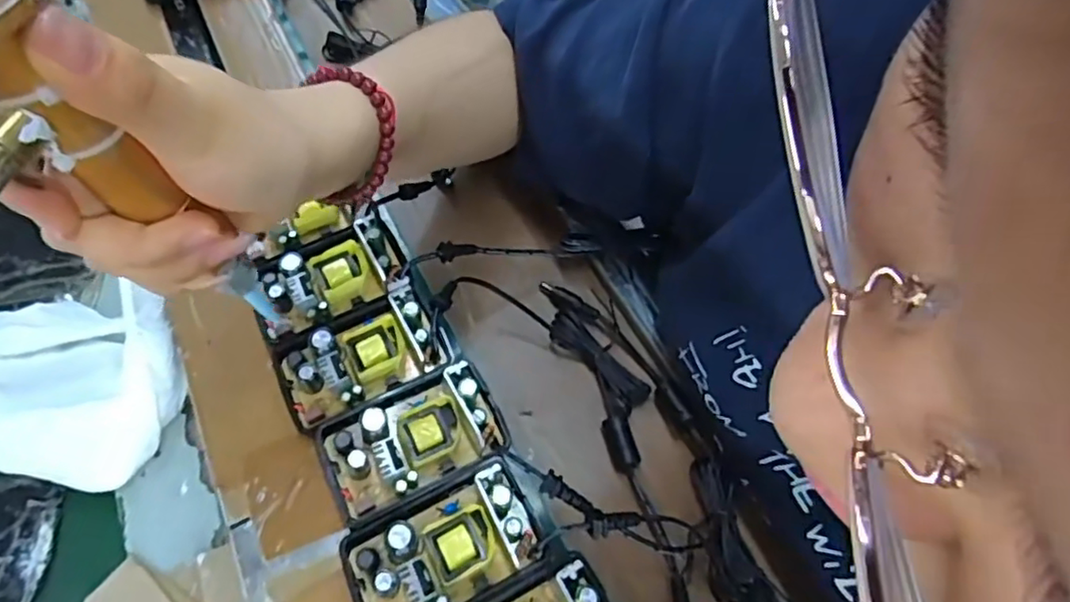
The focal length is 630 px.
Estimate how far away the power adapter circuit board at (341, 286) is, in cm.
33.3
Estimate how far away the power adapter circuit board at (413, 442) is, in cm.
28.8
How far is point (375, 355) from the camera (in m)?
0.303
